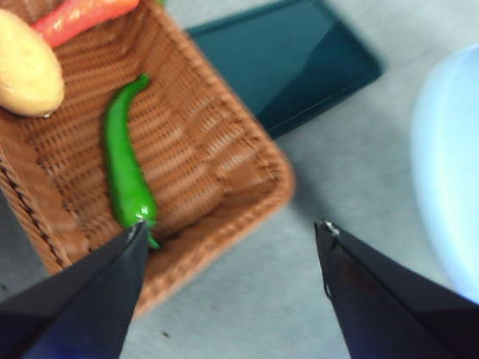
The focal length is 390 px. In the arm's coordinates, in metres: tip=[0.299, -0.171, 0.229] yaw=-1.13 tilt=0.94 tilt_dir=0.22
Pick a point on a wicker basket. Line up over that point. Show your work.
Wicker basket: pixel (236, 144)
Where the gripper would land: (158, 325)
Gap right in the picture ~ 0.049 m
Gap up in the picture ~ 0.142 m
Picture right, in the arm's axes = (cos(yaw), sin(yaw)) = (cos(-1.13), sin(-1.13)) = (0.427, -0.904)
Picture up, in the arm's axes = (-sin(yaw), cos(yaw)) = (0.904, 0.427)
Move = gap right * picture right + gap up * picture up = 0.049 * (0.427, -0.904) + 0.142 * (0.904, 0.427) = (0.149, 0.016) m
Goal = tip + move = (0.299, -0.171) + (0.149, 0.016) = (0.448, -0.155) m
Length of the move = sqrt(0.149**2 + 0.016**2) = 0.150 m
Lined up already (within 0.02 m)? 0.150 >= 0.02, so no
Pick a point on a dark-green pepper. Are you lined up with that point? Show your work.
Dark-green pepper: pixel (125, 166)
Where the gripper would land: (158, 325)
Gap right in the picture ~ -0.042 m
Gap up in the picture ~ 0.108 m
Picture right, in the arm's axes = (cos(yaw), sin(yaw)) = (cos(-1.13), sin(-1.13)) = (0.427, -0.904)
Picture up, in the arm's axes = (-sin(yaw), cos(yaw)) = (0.904, 0.427)
Move = gap right * picture right + gap up * picture up = -0.042 * (0.427, -0.904) + 0.108 * (0.904, 0.427) = (0.080, 0.084) m
Goal = tip + move = (0.299, -0.171) + (0.080, 0.084) = (0.379, -0.087) m
Length of the move = sqrt(0.080**2 + 0.084**2) = 0.116 m
Lined up (within 0.02 m)? 0.116 >= 0.02, so no
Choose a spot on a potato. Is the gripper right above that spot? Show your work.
Potato: pixel (10, 62)
Where the gripper would land: (158, 325)
Gap right in the picture ~ -0.132 m
Gap up in the picture ~ 0.162 m
Picture right, in the arm's axes = (cos(yaw), sin(yaw)) = (cos(-1.13), sin(-1.13)) = (0.427, -0.904)
Picture up, in the arm's axes = (-sin(yaw), cos(yaw)) = (0.904, 0.427)
Move = gap right * picture right + gap up * picture up = -0.132 * (0.427, -0.904) + 0.162 * (0.904, 0.427) = (0.090, 0.189) m
Goal = tip + move = (0.299, -0.171) + (0.090, 0.189) = (0.389, 0.018) m
Length of the move = sqrt(0.090**2 + 0.189**2) = 0.209 m
Lined up (within 0.02 m)? 0.209 >= 0.02, so no
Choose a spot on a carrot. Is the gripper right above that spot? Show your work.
Carrot: pixel (90, 4)
Where the gripper would land: (158, 325)
Gap right in the picture ~ -0.092 m
Gap up in the picture ~ 0.250 m
Picture right, in the arm's axes = (cos(yaw), sin(yaw)) = (cos(-1.13), sin(-1.13)) = (0.427, -0.904)
Picture up, in the arm's axes = (-sin(yaw), cos(yaw)) = (0.904, 0.427)
Move = gap right * picture right + gap up * picture up = -0.092 * (0.427, -0.904) + 0.250 * (0.904, 0.427) = (0.187, 0.190) m
Goal = tip + move = (0.299, -0.171) + (0.187, 0.190) = (0.486, 0.019) m
Length of the move = sqrt(0.187**2 + 0.190**2) = 0.267 m
Lined up (within 0.02 m)? 0.267 >= 0.02, so no
